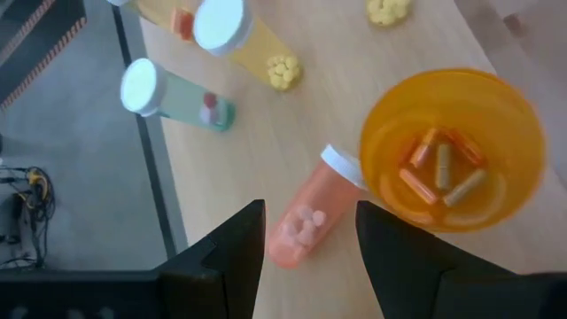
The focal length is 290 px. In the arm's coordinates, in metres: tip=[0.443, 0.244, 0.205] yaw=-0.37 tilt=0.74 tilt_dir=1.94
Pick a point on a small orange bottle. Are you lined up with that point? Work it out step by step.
Small orange bottle: at (306, 225)
Spot straight below the gripper: (343, 212)
Offset right in the picture: about -0.018 m
Offset up in the picture: about -0.006 m
Picture right, in the arm's axes = (cos(yaw), sin(yaw)) = (cos(-0.37), sin(-0.37)) = (0.932, -0.362)
Picture up, in the arm's axes = (-sin(yaw), cos(yaw)) = (0.362, 0.932)
Move = offset right * picture right + offset up * picture up = -0.018 * (0.932, -0.362) + (-0.006) * (0.362, 0.932) = (-0.019, 0.001) m
Goal = tip + move = (0.443, 0.244) + (-0.019, 0.001) = (0.424, 0.245) m
Length of the move = sqrt((-0.019)^2 + 0.001^2) = 0.019 m
Lined up (within 0.02 m)? 0.019 < 0.02, so yes
